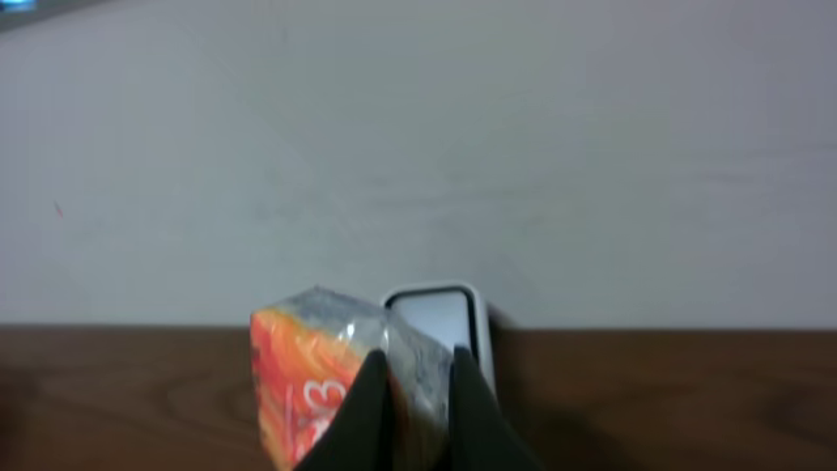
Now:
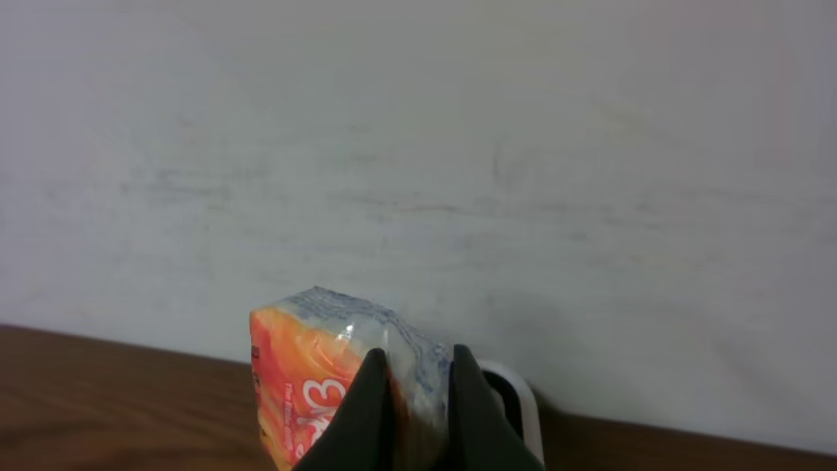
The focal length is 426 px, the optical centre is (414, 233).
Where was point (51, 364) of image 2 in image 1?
[186, 346]
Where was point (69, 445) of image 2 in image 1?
[215, 383]
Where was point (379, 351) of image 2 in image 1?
on the gripper
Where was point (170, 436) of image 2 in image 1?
hidden
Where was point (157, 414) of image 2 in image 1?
hidden
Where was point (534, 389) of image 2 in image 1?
[504, 315]
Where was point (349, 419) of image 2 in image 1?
on the gripper
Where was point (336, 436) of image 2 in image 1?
on the gripper
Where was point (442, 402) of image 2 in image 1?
on the gripper
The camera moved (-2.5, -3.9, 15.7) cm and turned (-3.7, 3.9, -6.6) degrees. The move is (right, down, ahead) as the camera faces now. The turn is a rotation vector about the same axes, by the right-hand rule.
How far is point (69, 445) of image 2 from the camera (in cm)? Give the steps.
Match in image 1: (215, 383)
Lens distortion: small
With the camera's turn undone = (215, 383) rotated by (3.7, -3.9, 6.6) degrees = (168, 332)
Shift in y = 332 - 445 = -113 px
Pixels from centre = 332 - 233 = 99 px
Depth = (focal length × move down - pixels from centre × move ahead) / shift = (426 × (-3.9) - 99 × 15.7) / (-113) = (-1661.4 - 1554.3) / (-113) = -3215.7 / (-113) = 28.5 cm
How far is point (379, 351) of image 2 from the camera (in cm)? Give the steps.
Match in image 1: it moves with the camera, so can't triangulate
Depth ≈ 9.1 cm
